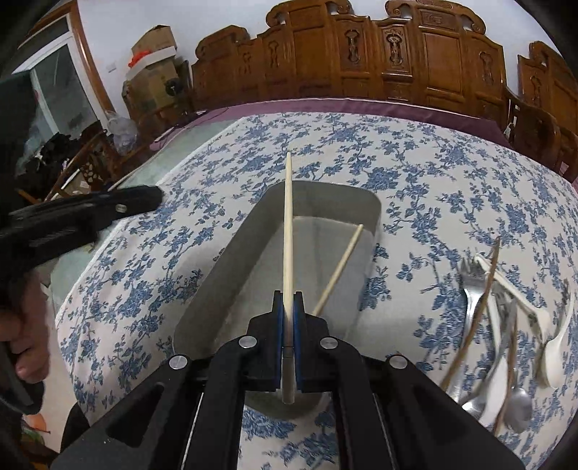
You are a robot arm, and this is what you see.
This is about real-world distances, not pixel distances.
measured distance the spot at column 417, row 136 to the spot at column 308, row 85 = 948 mm
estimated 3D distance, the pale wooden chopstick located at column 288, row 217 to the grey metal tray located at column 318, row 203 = 109 mm
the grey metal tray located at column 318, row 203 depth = 250 mm
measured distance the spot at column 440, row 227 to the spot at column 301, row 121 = 433 mm
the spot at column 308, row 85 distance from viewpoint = 1017 mm
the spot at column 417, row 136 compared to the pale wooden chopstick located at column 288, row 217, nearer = the pale wooden chopstick located at column 288, row 217
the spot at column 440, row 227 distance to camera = 220 mm
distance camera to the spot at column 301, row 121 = 504 mm
